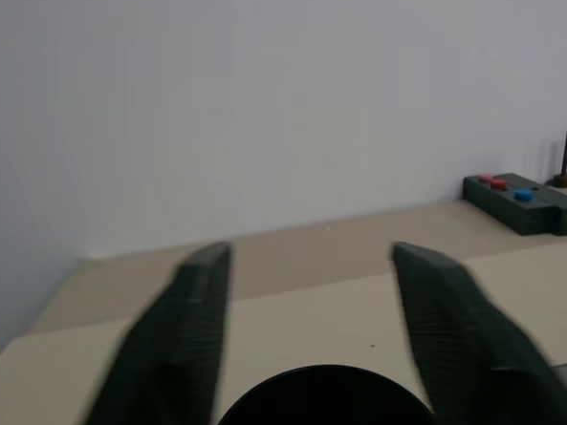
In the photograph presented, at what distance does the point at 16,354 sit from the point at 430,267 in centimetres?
43.3

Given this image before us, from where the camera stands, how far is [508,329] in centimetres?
6.5

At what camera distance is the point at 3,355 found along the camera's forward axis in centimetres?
36.6

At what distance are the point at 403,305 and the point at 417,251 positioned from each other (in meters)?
0.015

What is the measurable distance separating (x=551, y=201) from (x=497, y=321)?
0.541 m

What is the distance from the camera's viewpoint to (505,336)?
64 mm

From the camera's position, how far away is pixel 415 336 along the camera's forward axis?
8.8cm

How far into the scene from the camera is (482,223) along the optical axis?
550mm

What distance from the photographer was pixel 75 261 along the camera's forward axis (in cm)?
56.4

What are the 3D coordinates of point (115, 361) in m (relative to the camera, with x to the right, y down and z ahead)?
(-0.029, 0.025, 0.063)

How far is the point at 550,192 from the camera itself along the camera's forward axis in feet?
1.734

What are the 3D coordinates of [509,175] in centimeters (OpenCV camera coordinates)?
(36.9, -6.1, 61.7)

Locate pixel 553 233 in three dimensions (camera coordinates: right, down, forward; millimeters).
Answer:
(354, 28, 495)

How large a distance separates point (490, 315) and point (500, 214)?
55.3 centimetres

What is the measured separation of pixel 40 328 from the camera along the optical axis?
405 millimetres

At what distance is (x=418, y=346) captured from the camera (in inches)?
3.39
